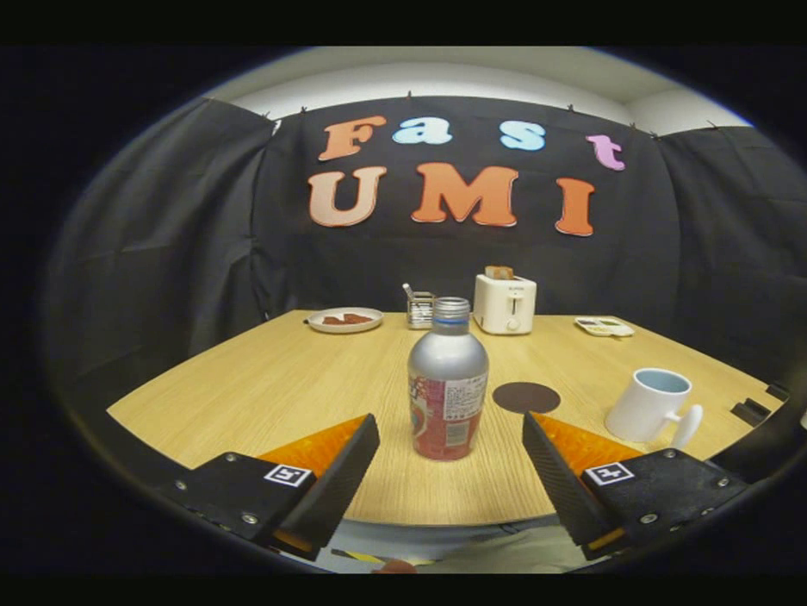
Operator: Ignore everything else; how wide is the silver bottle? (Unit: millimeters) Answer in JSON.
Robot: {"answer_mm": 61}
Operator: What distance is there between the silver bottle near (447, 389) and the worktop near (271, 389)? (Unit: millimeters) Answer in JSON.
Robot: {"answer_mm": 275}
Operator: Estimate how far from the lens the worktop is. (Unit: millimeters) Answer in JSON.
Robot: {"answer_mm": 329}
